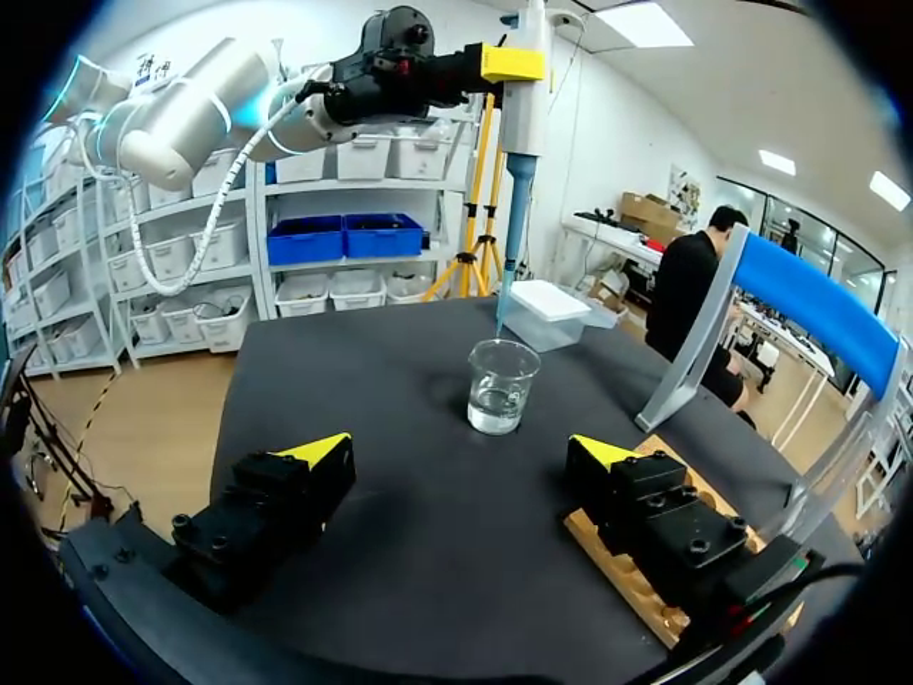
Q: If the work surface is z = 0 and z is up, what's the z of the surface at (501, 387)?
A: roughly 2.6 in
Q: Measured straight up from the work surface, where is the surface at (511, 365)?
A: roughly 2.6 in
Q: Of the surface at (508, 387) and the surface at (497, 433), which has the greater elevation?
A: the surface at (508, 387)
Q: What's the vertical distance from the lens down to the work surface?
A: roughly 9.4 in
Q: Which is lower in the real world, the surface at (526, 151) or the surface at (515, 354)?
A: the surface at (515, 354)
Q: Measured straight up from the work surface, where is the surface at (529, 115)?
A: roughly 11.3 in
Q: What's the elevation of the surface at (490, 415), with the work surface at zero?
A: roughly 1.1 in
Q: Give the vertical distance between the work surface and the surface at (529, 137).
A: roughly 10.7 in
